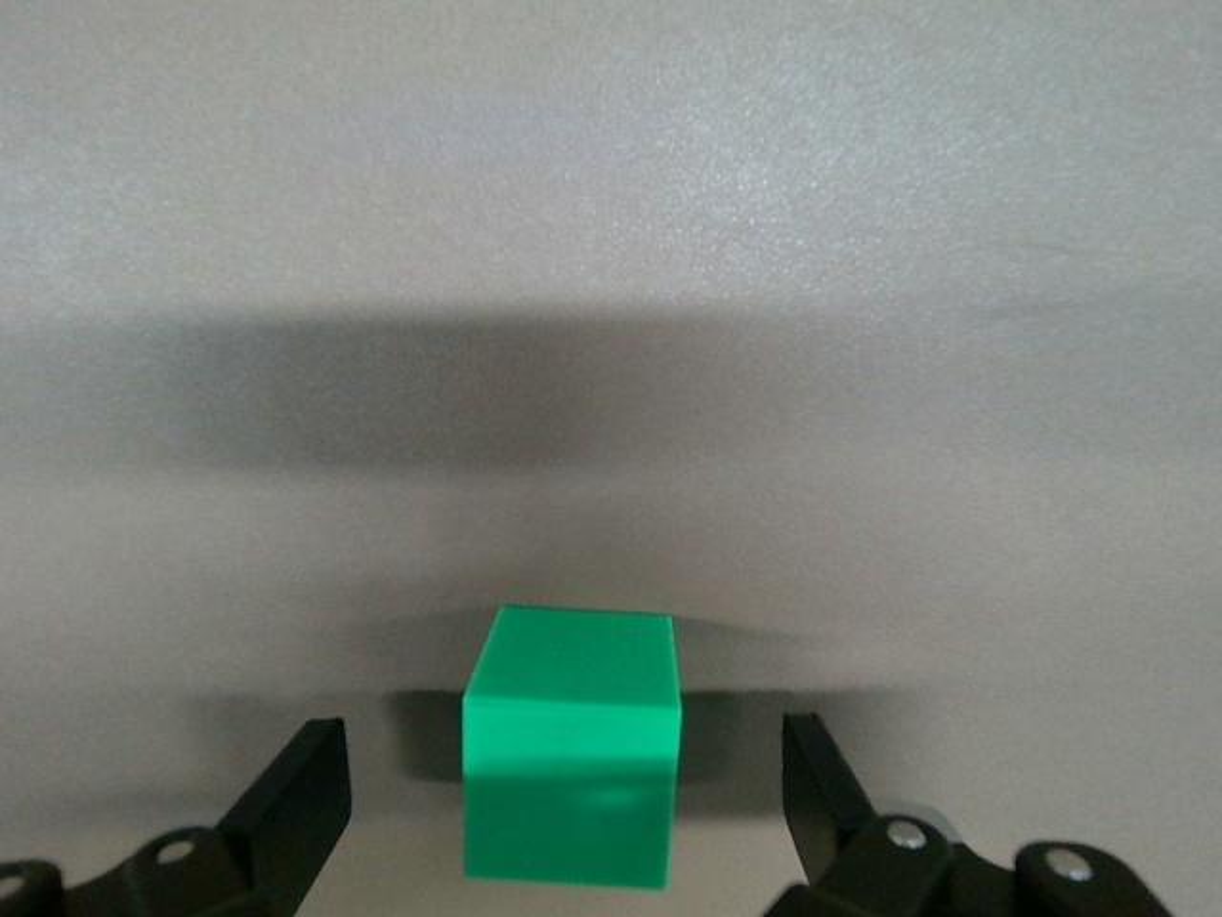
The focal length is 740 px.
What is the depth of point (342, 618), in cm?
15.0
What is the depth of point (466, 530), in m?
0.14
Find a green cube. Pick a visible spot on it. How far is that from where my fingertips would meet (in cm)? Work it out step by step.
Where the fingertips would meet: pixel (566, 730), depth ≈ 16.4 cm
Green cube: pixel (571, 772), depth ≈ 12.0 cm
Ahead = object depth - fingertip depth = 12.0 - 16.4 = -4.4 cm
Right of the fingertips ≈ 0.4 cm
Down from the fingertips ≈ -0.9 cm
Total distance = √(ahead² + right² + down²) = √((-4.4)² + 0.4² + (-0.9)²) = 4.5 cm
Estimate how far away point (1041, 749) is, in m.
0.15
